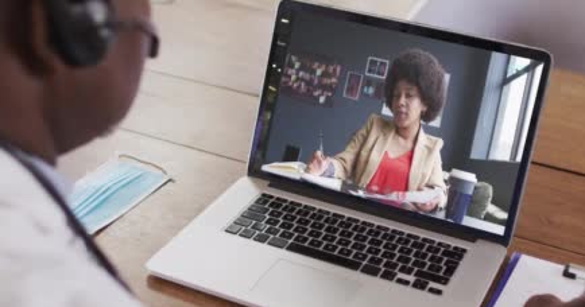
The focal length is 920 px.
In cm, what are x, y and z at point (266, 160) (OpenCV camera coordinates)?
(-3, 1, 119)

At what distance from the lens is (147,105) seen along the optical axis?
4.60ft

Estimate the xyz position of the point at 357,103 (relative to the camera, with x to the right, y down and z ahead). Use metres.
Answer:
(0.08, -0.06, 1.14)

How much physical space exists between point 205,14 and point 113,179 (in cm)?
60

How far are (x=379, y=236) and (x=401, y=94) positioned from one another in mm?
176

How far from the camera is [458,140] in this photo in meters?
1.11

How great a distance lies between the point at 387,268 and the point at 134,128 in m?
0.48

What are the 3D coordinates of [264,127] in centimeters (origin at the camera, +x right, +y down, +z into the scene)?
(-4, -3, 120)

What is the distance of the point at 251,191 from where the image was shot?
117 cm

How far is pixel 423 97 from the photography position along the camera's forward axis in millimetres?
1127

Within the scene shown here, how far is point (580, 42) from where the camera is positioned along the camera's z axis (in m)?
1.83

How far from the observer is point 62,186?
0.74 meters

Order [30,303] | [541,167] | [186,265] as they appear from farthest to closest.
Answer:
[541,167]
[186,265]
[30,303]

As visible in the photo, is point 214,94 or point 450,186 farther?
point 214,94

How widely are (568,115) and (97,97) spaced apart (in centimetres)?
90

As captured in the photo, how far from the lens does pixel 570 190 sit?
1.22m

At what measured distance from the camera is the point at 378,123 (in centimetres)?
113

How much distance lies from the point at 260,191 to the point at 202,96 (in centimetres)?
31

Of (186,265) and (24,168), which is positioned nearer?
(24,168)

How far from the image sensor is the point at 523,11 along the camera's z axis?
73.2 inches

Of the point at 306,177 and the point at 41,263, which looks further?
the point at 306,177

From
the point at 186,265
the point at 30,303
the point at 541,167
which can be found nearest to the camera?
the point at 30,303

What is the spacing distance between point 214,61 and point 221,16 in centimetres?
19
